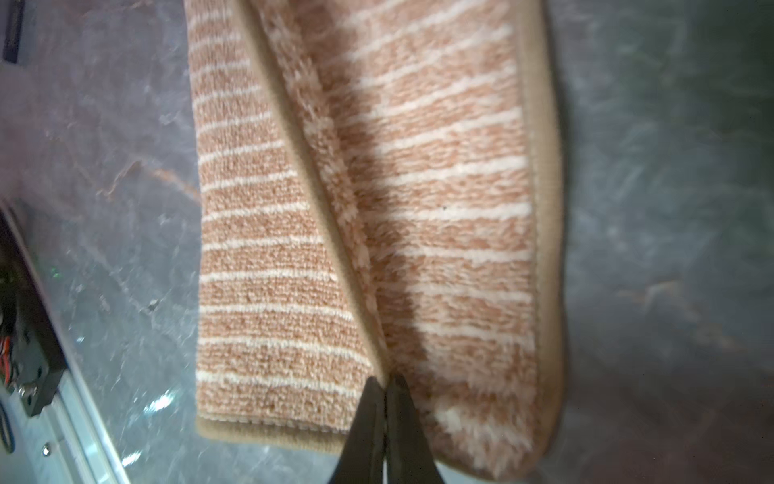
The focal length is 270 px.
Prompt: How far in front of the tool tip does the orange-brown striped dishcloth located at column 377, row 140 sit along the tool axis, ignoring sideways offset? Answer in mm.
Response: 38

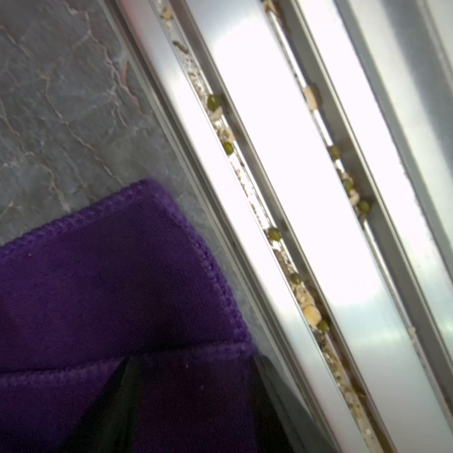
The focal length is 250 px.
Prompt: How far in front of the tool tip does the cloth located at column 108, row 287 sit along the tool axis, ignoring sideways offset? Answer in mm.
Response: 14

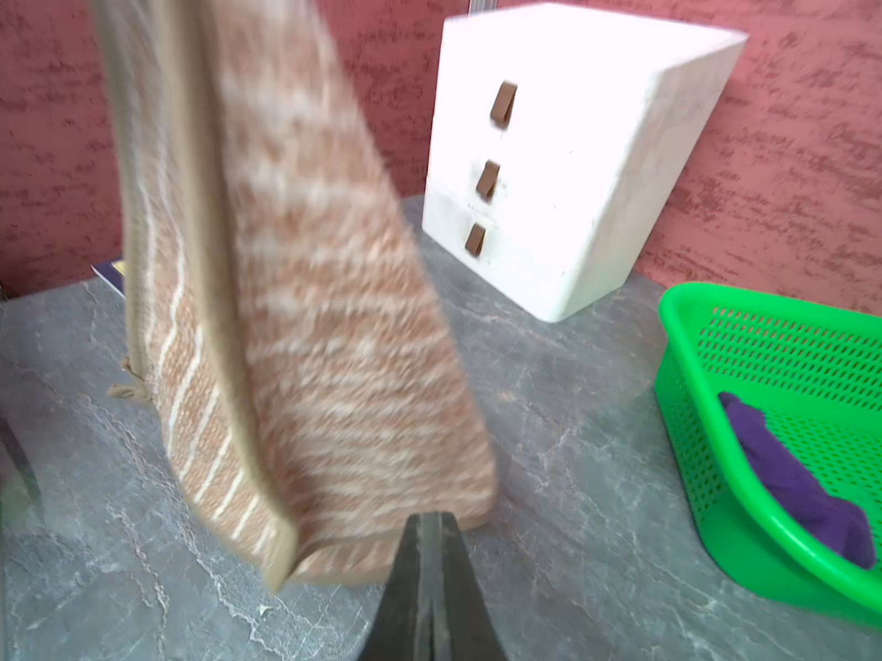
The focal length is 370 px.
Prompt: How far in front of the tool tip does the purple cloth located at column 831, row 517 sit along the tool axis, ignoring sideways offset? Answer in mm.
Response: 91

